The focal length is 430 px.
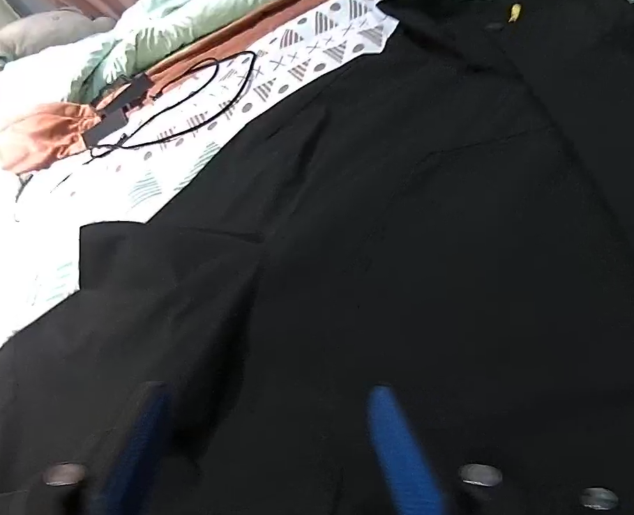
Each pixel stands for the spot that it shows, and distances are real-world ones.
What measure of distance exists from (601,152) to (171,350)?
267 mm

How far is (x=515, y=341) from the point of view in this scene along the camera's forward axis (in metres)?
0.16

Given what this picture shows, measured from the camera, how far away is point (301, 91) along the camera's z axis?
37.0cm

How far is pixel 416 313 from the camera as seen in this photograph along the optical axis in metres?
0.19

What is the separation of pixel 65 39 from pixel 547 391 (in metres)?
1.38

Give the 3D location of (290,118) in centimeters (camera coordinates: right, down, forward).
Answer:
(-2.0, -11.6, 34.9)

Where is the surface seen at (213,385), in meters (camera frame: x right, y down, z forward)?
(-0.054, 0.068, 0.219)

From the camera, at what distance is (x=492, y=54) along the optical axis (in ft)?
0.94

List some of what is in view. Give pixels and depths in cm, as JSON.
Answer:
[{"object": "small yellow tag", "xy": [514, 12], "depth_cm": 31.8}]

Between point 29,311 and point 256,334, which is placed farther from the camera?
point 29,311

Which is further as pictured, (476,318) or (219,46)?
(219,46)

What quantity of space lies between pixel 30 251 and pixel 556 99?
27.48 inches

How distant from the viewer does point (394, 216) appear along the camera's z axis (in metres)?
0.23

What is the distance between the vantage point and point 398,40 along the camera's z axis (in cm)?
34.1

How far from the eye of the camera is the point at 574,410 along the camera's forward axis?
0.14m

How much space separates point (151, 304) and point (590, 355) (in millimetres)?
255

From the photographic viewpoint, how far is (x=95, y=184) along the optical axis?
0.59m

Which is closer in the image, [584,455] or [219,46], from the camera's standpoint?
[584,455]
